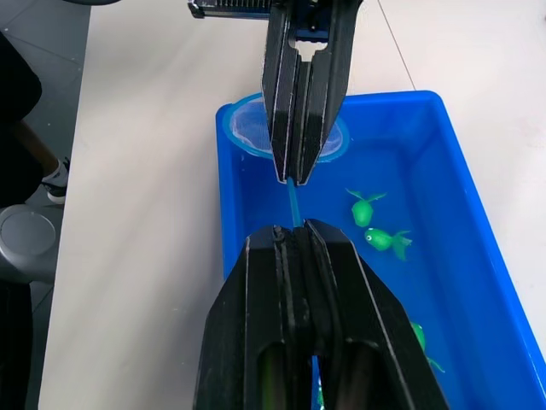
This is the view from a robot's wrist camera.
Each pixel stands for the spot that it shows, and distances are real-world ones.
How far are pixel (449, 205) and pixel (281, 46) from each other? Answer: 19.2 centimeters
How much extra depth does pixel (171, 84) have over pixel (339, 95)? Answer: 24.3 centimeters
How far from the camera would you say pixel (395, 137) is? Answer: 30.3 centimeters
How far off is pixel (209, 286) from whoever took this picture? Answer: 26.7 centimeters
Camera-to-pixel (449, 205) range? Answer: 25.0 centimeters
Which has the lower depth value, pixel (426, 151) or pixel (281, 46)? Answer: Pixel (281, 46)
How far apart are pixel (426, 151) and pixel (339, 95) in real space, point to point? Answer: 19.2 centimeters
